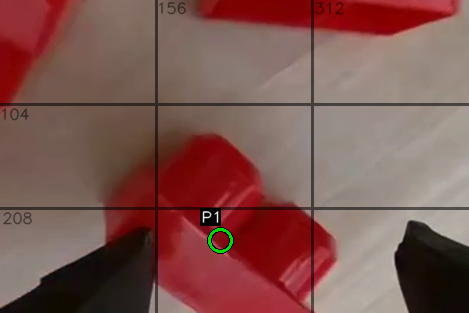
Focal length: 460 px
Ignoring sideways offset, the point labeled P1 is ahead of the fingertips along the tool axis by 1 cm.
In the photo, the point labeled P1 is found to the left of the gripper.
